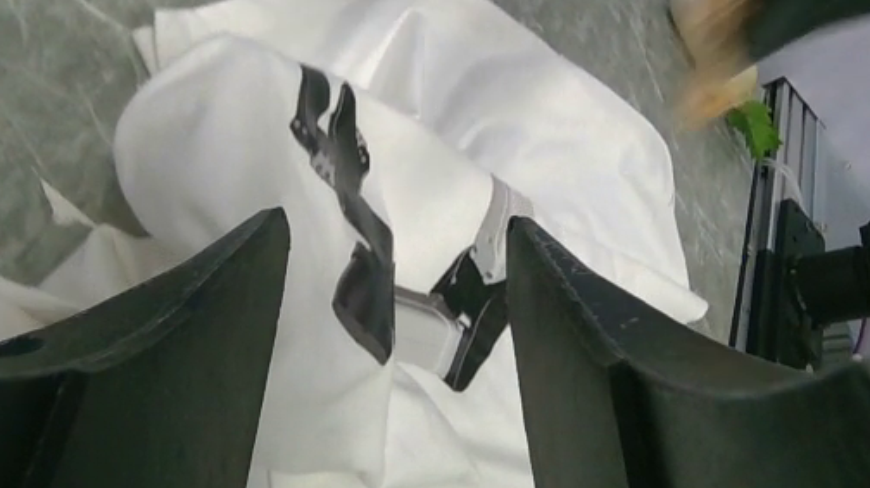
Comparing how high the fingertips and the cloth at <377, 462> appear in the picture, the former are higher.
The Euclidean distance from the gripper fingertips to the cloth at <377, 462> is 0.160 m.
